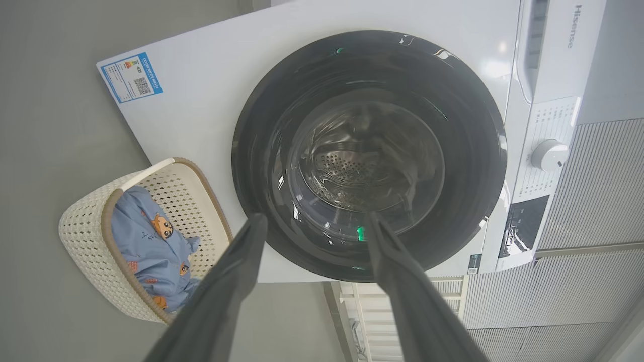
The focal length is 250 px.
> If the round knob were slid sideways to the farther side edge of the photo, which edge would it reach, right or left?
left
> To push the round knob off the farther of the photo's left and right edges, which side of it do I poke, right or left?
right
